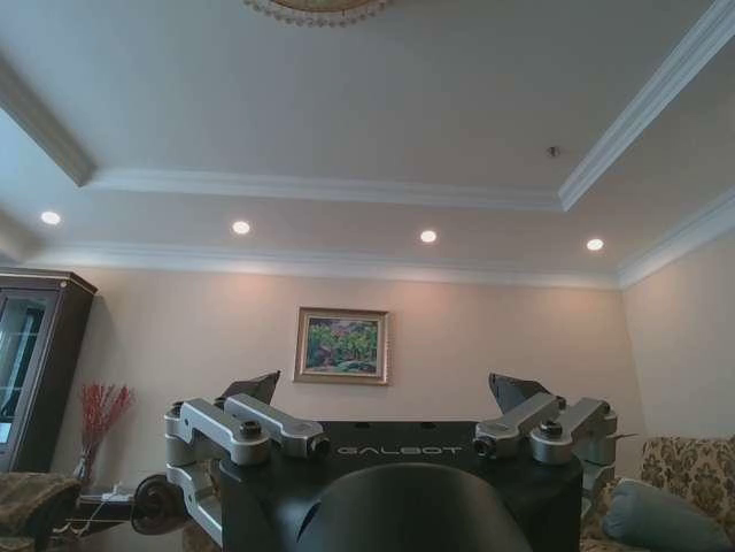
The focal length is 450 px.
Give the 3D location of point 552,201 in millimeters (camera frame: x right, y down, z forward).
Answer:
(1315, -539, 3113)

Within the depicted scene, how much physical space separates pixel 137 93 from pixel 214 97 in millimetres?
408

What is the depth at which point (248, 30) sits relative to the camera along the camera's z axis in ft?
6.480

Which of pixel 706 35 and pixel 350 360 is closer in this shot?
pixel 706 35

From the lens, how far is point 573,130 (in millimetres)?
2516

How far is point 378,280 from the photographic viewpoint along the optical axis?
12.704 ft

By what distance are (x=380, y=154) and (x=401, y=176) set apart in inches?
10.48

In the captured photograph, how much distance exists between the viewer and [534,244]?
11.805 feet

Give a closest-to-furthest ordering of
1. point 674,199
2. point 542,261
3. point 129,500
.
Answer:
1. point 129,500
2. point 674,199
3. point 542,261

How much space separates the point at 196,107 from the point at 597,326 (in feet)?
11.524

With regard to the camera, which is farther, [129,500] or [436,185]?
[436,185]

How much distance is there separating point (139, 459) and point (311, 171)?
2.421 meters

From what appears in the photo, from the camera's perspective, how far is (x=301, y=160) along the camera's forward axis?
2855mm

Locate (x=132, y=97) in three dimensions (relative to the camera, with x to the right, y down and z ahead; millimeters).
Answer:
(-1234, -973, 2372)

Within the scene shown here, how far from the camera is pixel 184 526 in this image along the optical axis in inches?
72.66

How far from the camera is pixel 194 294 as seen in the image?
3.731 m

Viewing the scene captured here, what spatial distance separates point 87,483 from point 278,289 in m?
1.903

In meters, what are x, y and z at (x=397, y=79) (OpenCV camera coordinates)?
(0.169, -0.987, 2.214)

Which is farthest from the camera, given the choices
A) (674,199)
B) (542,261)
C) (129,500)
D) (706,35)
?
(542,261)

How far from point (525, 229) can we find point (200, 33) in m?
2.499

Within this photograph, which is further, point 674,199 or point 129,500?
point 674,199

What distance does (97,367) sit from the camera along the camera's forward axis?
346.4 cm

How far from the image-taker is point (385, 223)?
336.4cm
